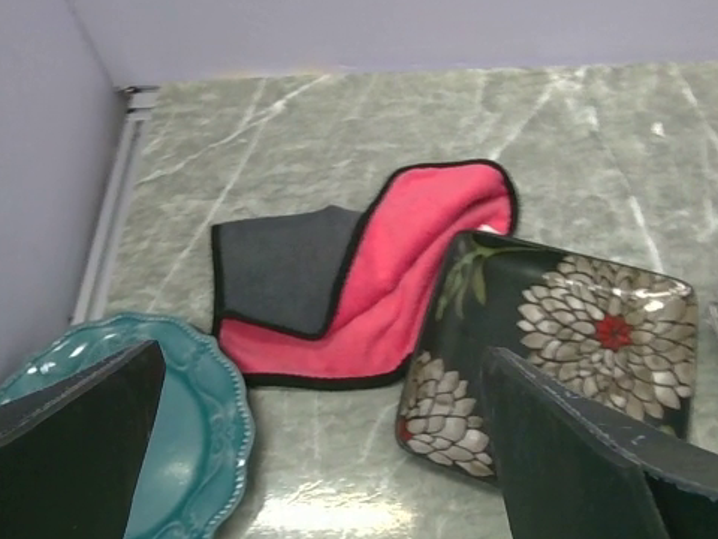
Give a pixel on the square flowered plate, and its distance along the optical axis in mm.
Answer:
(570, 345), 449 mm

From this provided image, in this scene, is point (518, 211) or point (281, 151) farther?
point (281, 151)

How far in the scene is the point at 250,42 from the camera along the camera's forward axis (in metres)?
0.602

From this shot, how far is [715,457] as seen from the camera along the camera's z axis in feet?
0.266

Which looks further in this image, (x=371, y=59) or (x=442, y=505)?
(x=371, y=59)

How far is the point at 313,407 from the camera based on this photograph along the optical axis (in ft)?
1.461

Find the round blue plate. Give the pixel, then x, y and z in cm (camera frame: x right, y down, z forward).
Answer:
(189,451), at (-12.2, 13.1, 41.3)

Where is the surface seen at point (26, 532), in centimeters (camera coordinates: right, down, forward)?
(-5.1, 4.0, 8.6)

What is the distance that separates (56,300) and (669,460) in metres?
0.539

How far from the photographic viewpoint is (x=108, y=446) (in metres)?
0.115

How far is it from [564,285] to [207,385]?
28.8 cm

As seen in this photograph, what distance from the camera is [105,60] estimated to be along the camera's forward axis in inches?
24.42

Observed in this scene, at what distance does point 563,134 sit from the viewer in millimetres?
565

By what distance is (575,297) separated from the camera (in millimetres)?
465

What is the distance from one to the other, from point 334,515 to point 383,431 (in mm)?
69

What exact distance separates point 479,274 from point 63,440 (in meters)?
0.405

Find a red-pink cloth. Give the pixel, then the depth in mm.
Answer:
(391, 285), 480 mm

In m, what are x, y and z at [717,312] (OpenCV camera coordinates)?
(0.284, 0.034, 0.467)

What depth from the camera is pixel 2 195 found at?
17.67 inches
